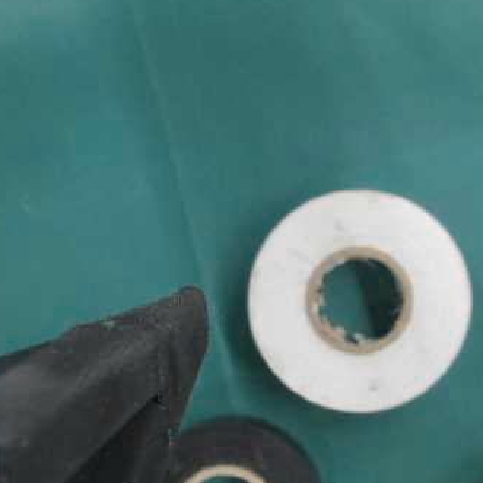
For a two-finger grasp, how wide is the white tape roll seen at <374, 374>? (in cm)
7.7 cm
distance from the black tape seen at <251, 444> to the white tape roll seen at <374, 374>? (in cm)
4.9 cm
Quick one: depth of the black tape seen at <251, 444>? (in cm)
32.0 cm
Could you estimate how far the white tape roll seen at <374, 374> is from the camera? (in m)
0.319 m
